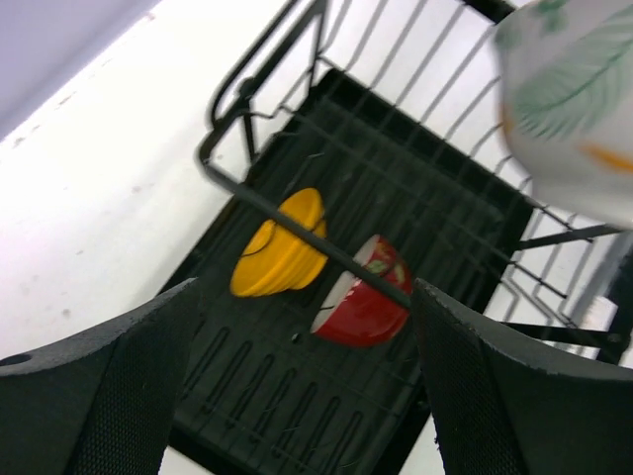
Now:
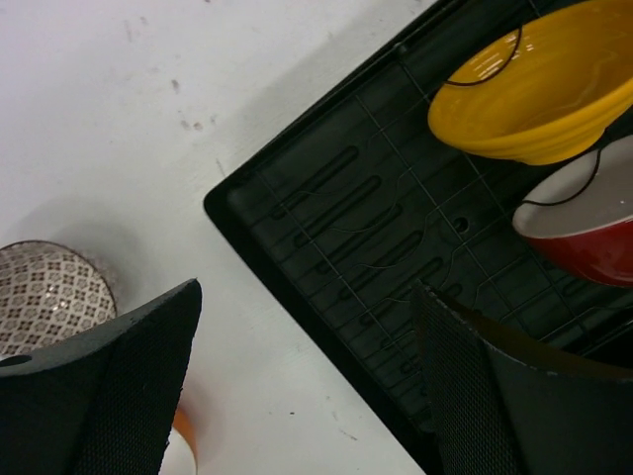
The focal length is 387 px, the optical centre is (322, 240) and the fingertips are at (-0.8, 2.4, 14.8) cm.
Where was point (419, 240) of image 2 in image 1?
[273, 360]
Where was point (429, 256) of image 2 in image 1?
[284, 370]
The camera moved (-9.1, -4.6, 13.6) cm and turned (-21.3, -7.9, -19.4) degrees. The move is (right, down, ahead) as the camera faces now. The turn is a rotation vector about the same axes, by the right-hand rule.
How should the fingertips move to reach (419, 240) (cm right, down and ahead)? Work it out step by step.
Match in image 1: (273, 360)
Lens distortion: small
Corrected for the turn = (273, 360) rotated by (21.3, 7.9, 19.4) degrees = (315, 201)
Parallax in x = 315 - 419 = -104 px
Pixels from centre = 315 - 322 = -7 px
Depth = (focal length * move right - pixels from centre * move ahead) / parallax = (387 * (-9.1) - (-7) * 13.6) / (-104) = (-3521.7 - (-95.2)) / (-104) = -3426.5 / (-104) = 32.9 cm
Right of the camera = (x - centre x) * depth / focal length = (419 - 322) * 32.9 / 387 = 8.2 cm
Down from the camera = (y - centre y) * depth / focal length = (240 - 240) * 32.9 / 387 = 0.0 cm
From the fingertips = (right, down, depth) - fingertips = (8.2, 0.0, 32.9) - (-0.8, 2.4, 14.8) = (9.0, -2.4, 18.1) cm
If I closed now, would that point be between the fingertips? no
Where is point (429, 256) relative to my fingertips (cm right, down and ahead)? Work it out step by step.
Match in image 1: (284, 370)
Lens distortion: small
Corrected for the turn = (284, 370) rotated by (21.3, 7.9, 19.4) degrees = (322, 214)
Parallax in x = 322 - 429 = -107 px
Pixels from centre = 322 - 322 = 0 px
Depth = (focal length * move right - pixels from centre * move ahead) / parallax = (387 * (-9.1) - 0 * 13.6) / (-107) = (-3521.7 - 0) / (-107) = -3521.7 / (-107) = 32.9 cm
Right of the camera = (x - centre x) * depth / focal length = (429 - 322) * 32.9 / 387 = 9.1 cm
Down from the camera = (y - centre y) * depth / focal length = (256 - 240) * 32.9 / 387 = 1.4 cm
From the fingertips = (right, down, depth) - fingertips = (9.1, 1.4, 32.9) - (-0.8, 2.4, 14.8) = (9.9, -1.0, 18.1) cm
If I closed now, would that point be between the fingertips? no
